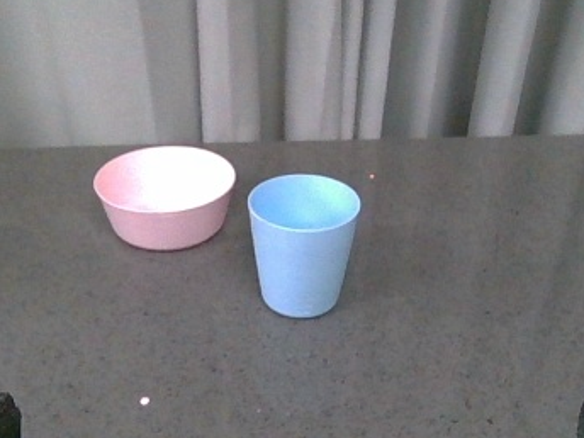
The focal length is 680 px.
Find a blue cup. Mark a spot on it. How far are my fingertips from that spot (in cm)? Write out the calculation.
Where the fingertips would meet: pixel (294, 409), depth ≈ 10.0 cm
Blue cup: pixel (303, 214), depth ≈ 50.7 cm
Ahead = object depth - fingertip depth = 50.7 - 10.0 = 40.7 cm
Right of the fingertips ≈ 3.8 cm
Down from the fingertips ≈ -5.4 cm
Total distance = √(ahead² + right² + down²) = √(40.7² + 3.8² + (-5.4)²) = 41.2 cm
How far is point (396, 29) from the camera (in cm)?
69.6
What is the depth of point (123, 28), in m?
0.676
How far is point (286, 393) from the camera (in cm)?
42.7
